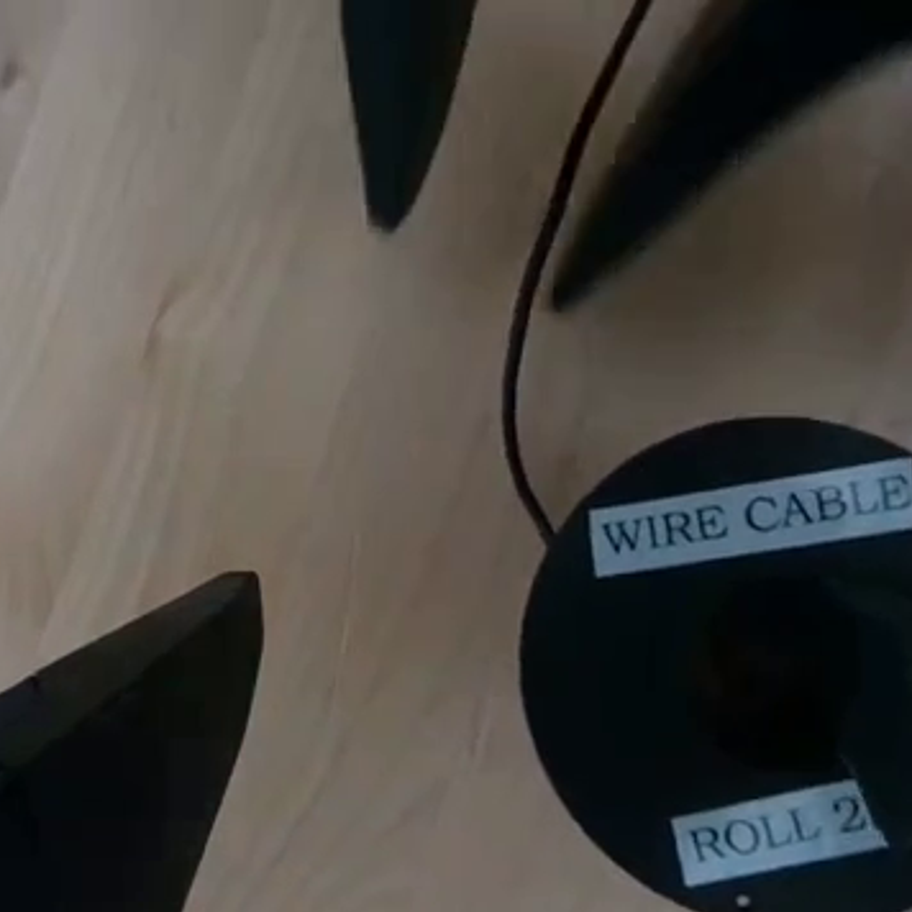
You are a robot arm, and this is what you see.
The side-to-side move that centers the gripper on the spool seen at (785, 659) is 0.033 meters to the right.
